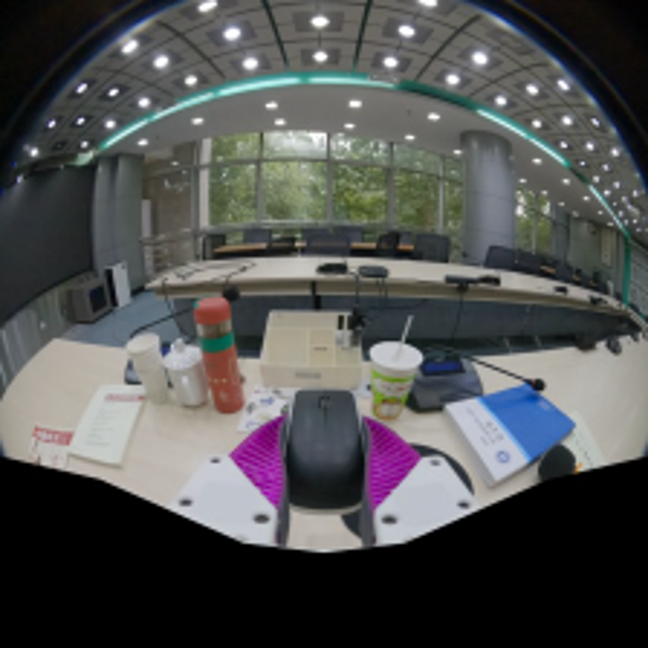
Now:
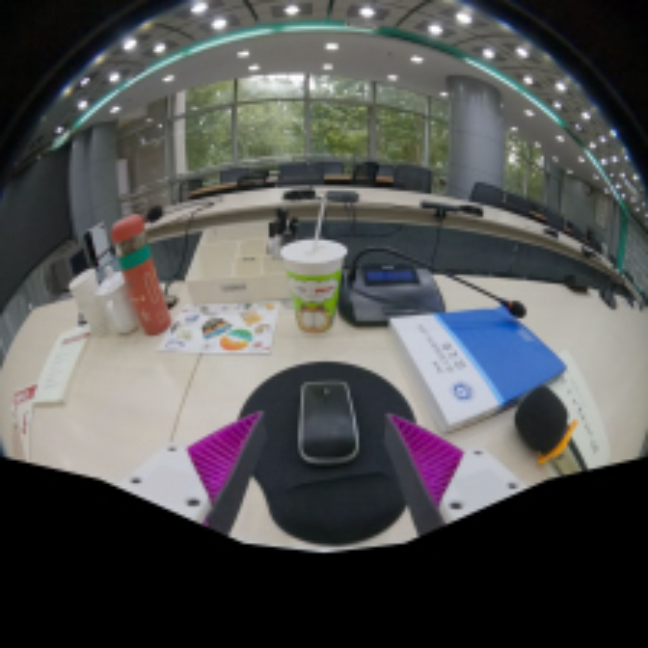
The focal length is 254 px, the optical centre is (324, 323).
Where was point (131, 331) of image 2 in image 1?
[199, 405]
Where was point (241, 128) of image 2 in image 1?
[262, 184]
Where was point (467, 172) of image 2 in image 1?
[481, 235]
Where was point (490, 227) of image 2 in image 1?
[506, 294]
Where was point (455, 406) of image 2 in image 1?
[499, 468]
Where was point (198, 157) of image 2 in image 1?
[218, 210]
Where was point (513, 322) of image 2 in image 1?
[535, 396]
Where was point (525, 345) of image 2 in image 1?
[544, 413]
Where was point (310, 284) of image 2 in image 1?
[395, 385]
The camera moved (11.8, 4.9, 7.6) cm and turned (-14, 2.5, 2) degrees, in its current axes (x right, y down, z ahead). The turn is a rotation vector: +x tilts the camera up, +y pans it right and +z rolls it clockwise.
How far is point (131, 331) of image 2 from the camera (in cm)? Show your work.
In image 1: (199, 405)
Lens distortion: too large to triangulate
Estimated depth ≈ 40.6 cm
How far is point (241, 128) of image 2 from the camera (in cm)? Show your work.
In image 1: (262, 184)
Lens distortion: too large to triangulate
Estimated depth ≈ 353.7 cm
